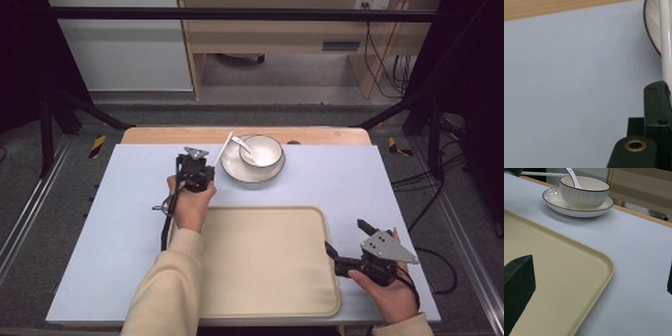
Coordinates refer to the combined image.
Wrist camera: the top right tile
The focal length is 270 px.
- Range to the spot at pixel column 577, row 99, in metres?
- 0.201 metres
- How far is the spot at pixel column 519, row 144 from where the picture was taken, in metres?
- 0.188 metres
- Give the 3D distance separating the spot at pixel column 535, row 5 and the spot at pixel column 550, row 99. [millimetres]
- 142 millimetres
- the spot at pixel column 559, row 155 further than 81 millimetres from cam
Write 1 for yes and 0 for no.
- 1
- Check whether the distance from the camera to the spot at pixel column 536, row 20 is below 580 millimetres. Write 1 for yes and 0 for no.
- 1
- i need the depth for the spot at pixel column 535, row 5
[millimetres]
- 306 millimetres
